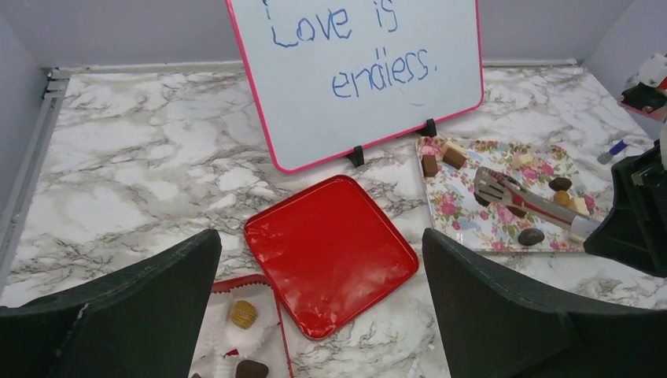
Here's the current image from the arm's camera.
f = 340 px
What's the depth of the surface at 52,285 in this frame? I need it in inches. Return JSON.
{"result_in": 15}
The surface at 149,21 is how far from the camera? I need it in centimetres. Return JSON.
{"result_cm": 57}
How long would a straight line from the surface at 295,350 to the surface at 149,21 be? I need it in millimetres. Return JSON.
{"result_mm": 569}
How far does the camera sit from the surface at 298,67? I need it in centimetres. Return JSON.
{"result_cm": 47}
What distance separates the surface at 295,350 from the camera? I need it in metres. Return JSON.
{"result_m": 0.39}
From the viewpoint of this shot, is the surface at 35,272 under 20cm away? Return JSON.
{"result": false}
